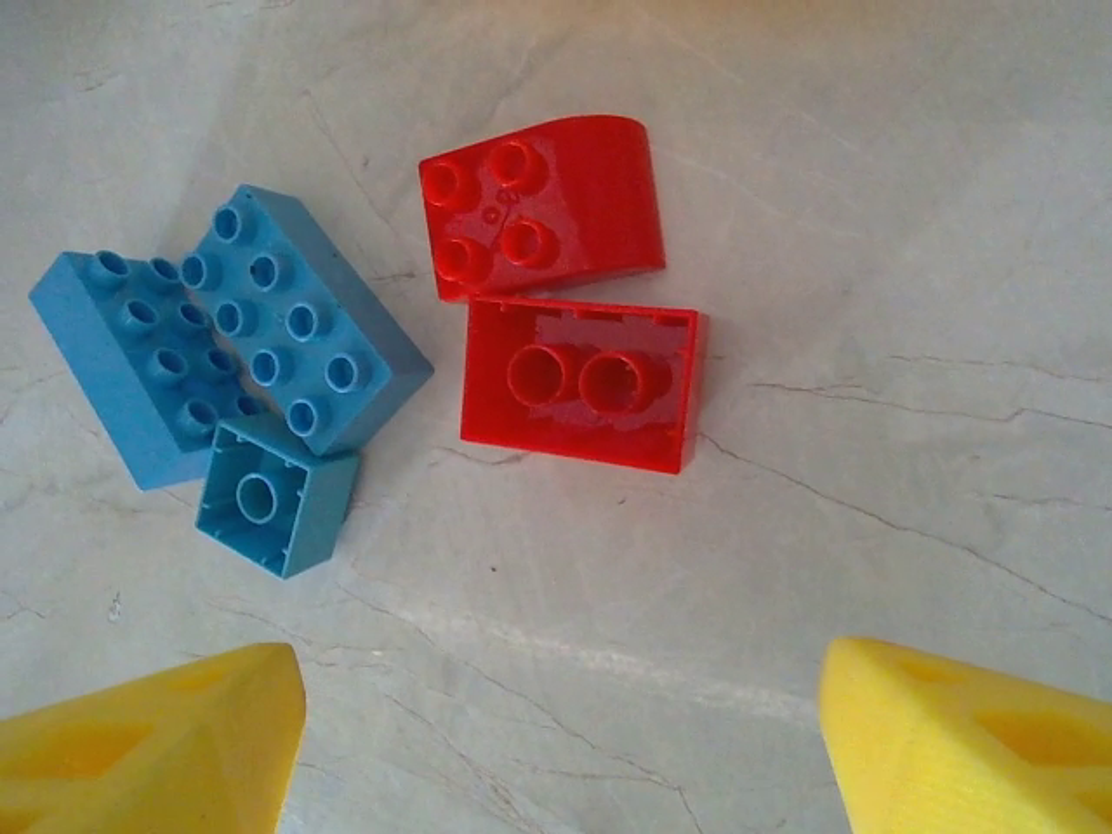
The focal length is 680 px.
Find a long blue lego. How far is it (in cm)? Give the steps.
Location: (315, 337)
Edge pixels: (214, 214), (382, 424)
Apparent size = sqrt((382 - 214)**2 + (424 - 214)**2) = 269 px
True size ~ 6.5 cm
Distance from the camera = focal length * true size / apparent size = 680 * 6.5 / 269 = 16.4 cm
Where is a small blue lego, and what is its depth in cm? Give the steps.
Location: (275, 499)
Edge pixels: (210, 474), (343, 518)
Apparent size = sqrt((343 - 210)**2 + (518 - 474)**2) = 140 px
True size ~ 3.6 cm
Distance from the camera = focal length * true size / apparent size = 680 * 3.6 / 140 = 17.5 cm
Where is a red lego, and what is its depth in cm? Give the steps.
Location: (539, 207)
Edge pixels: (428, 222), (653, 188)
Apparent size = sqrt((653 - 428)**2 + (222 - 188)**2) = 228 px
True size ~ 4.9 cm
Distance from the camera = focal length * true size / apparent size = 680 * 4.9 / 228 = 14.6 cm
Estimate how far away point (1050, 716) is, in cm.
6.9
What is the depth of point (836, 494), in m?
0.14
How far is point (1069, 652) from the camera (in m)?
0.13
